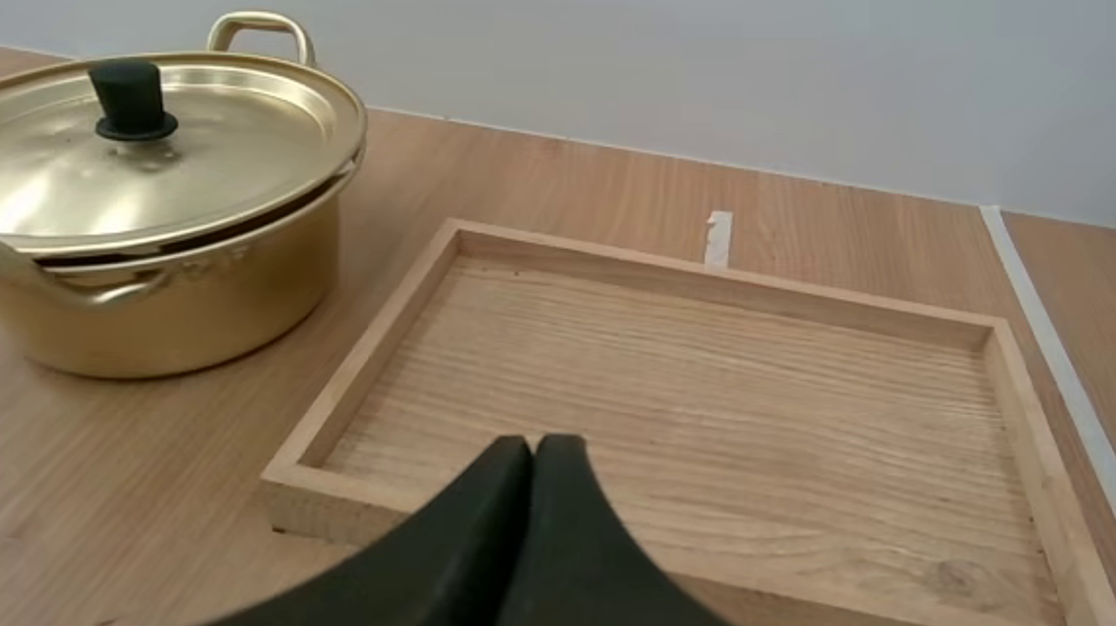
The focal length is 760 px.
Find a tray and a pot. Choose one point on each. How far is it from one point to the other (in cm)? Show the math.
Tray: at (717, 394), depth ≈ 30.2 cm
Pot: at (159, 210), depth ≈ 25.9 cm
Difference across the image ≈ 20.9 cm
Depth difference = 30.2 - 25.9 = 4.3 cm
Distance = √(difference across the image² + depth difference²) = √(20.9² + 4.3²) = 21.3 cm
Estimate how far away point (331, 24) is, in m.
0.48
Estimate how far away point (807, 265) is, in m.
0.40
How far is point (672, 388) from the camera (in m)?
0.30
